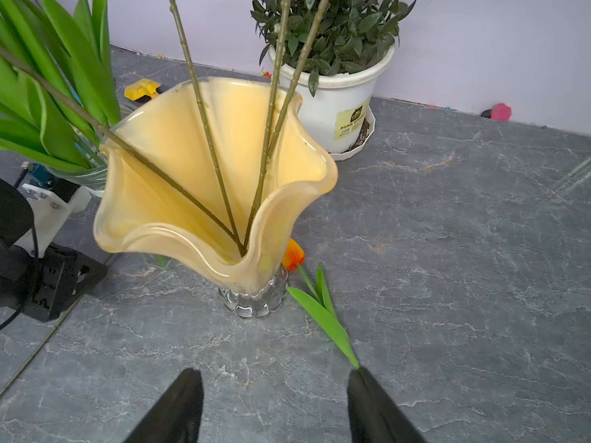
- In the image from the wrist camera, what shift lines the gripper up on the yellow vase @ column 173, row 141? Measure in cm.
- Left: 7.5 centimeters, up: 5.5 centimeters
- How far ahead of the fingertips is the yellow vase @ column 173, row 141, measured along the gripper's pointing direction? Measure in cm.
- 14.5 centimeters
